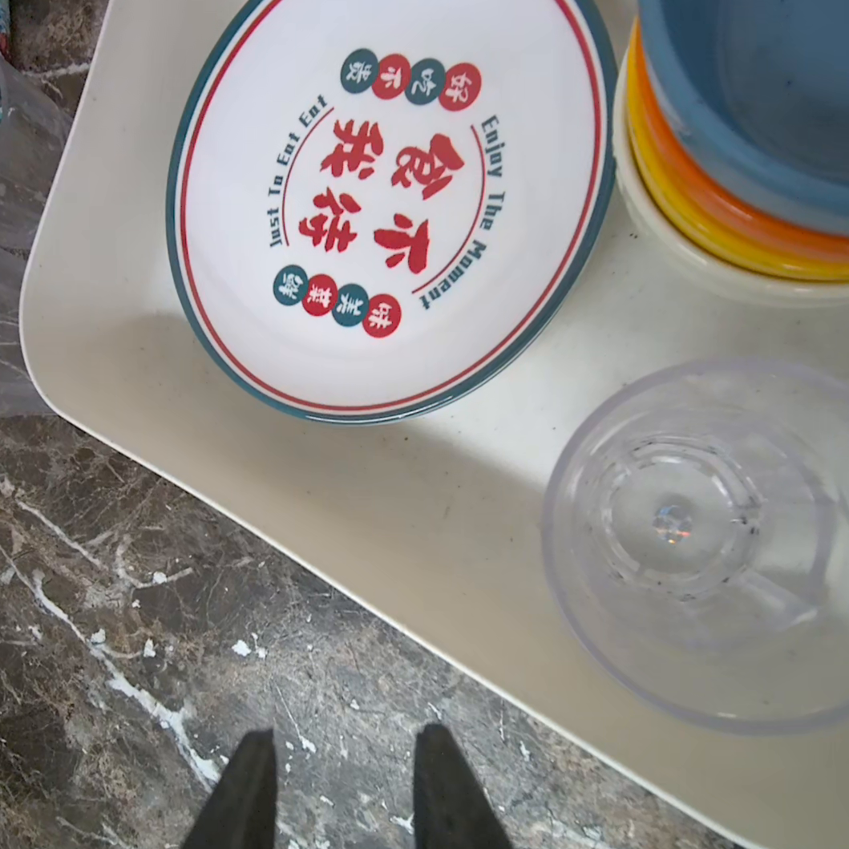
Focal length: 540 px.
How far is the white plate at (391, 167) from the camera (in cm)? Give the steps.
Real span ~ 19.6 cm
Opposite edges: (167, 197), (607, 197)
Span in the image = 607 - 167 = 440 px
Depth = focal length * real span / span in the image = 540 * 19.6 / 440 = 24.1 cm
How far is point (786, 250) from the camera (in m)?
0.128
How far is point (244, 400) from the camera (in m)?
0.288
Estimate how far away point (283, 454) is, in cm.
27.6
